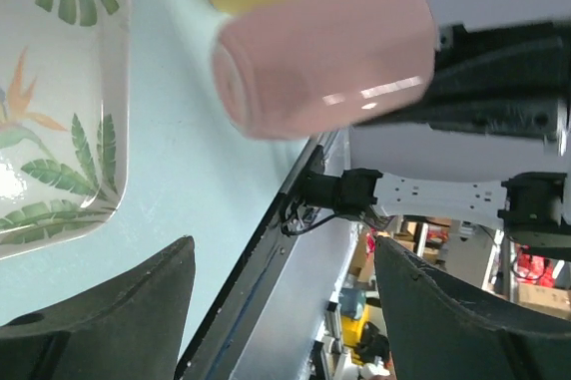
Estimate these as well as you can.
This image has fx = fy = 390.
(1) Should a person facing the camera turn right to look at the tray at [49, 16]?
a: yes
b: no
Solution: a
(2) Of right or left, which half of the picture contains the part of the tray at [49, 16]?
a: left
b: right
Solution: a
